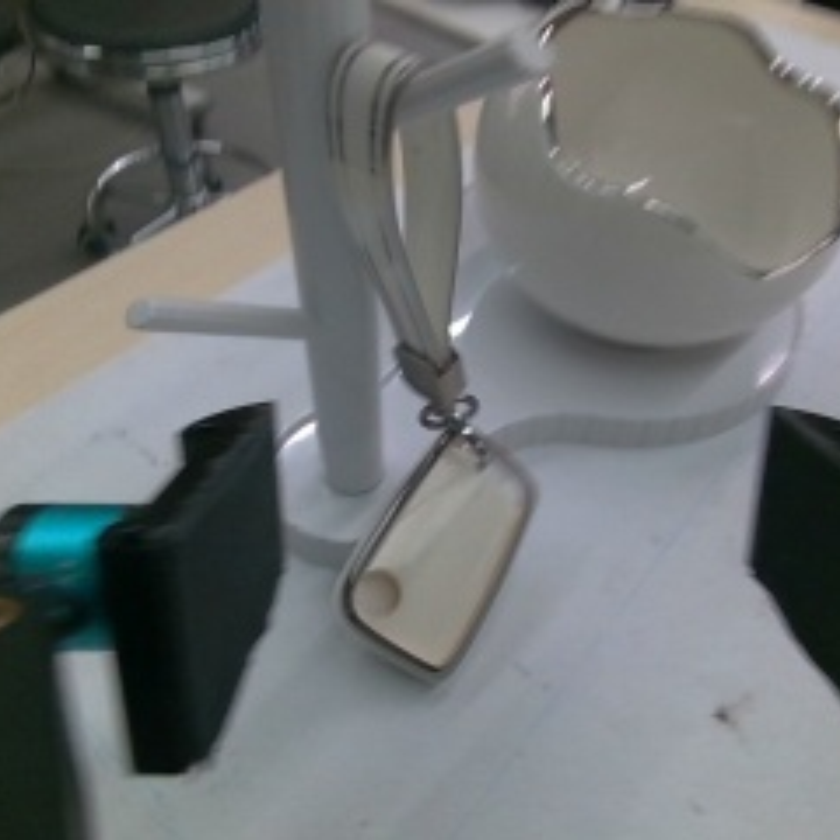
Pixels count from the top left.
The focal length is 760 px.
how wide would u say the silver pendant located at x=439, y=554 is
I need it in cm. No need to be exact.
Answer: I'd say 4 centimetres.
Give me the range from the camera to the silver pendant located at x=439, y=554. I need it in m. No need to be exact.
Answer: About 0.21 metres.
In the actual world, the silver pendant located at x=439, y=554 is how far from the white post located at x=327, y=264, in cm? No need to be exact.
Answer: That's roughly 9 centimetres.
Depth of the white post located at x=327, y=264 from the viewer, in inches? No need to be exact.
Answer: It's roughly 7 inches from the lens.
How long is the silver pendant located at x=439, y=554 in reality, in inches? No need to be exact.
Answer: It measures roughly 3 inches.
